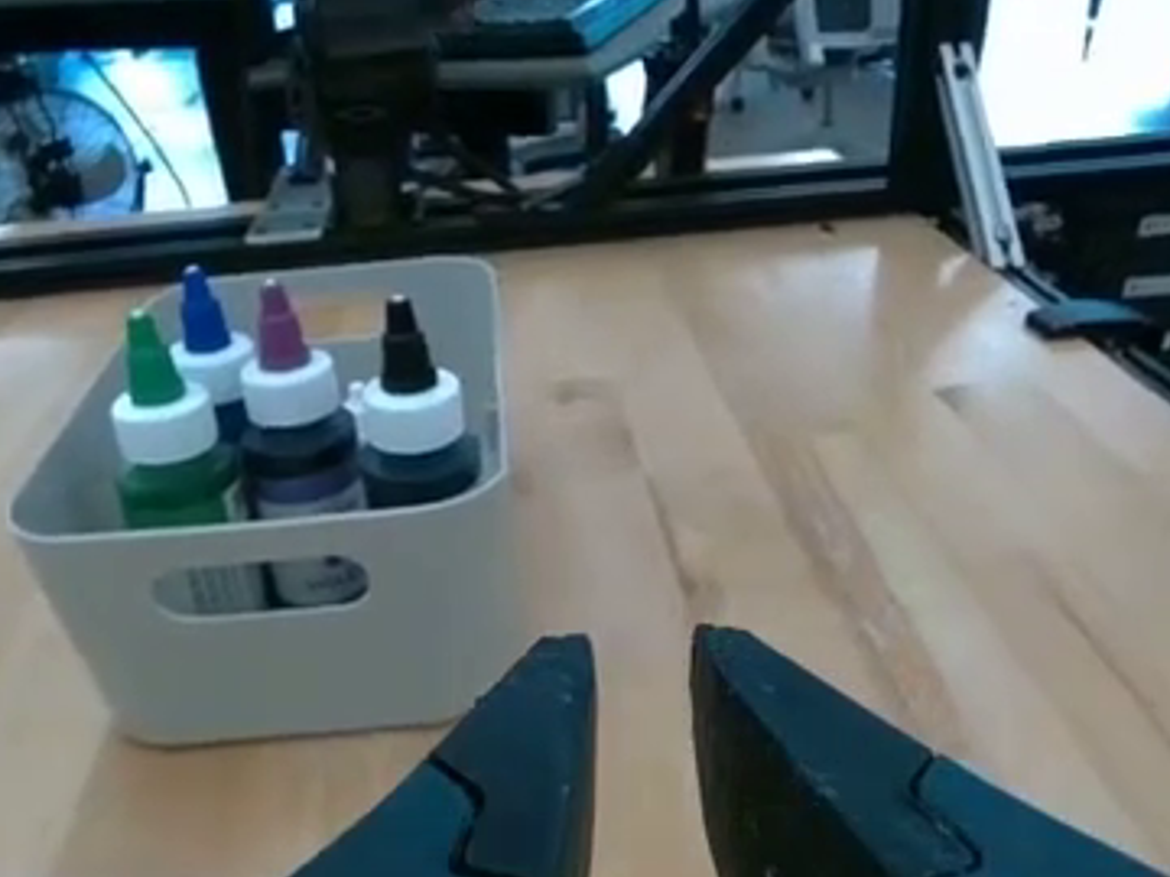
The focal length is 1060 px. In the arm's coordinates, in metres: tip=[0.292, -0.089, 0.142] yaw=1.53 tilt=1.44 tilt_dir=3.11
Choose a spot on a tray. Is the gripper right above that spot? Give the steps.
Tray: at (271, 573)
Going straight down, the gripper lands: below the picture
Offset right in the picture ≈ -0.086 m
Offset up in the picture ≈ 0.153 m
Picture right, in the arm's axes = (cos(yaw), sin(yaw)) = (cos(1.53), sin(1.53)) = (0.041, 0.999)
Picture up, in the arm's axes = (-sin(yaw), cos(yaw)) = (-0.999, 0.041)
Move = offset right × picture right + offset up × picture up = -0.086 × (0.041, 0.999) + 0.153 × (-0.999, 0.041) = (-0.156, -0.080) m
Goal = tip + move = (0.292, -0.089) + (-0.156, -0.080) = (0.136, -0.169) m
Length of the move = √((-0.156)² + (-0.080)²) = 0.175 m
Lined up (within 0.02 m)? 0.175 ≥ 0.02, so no
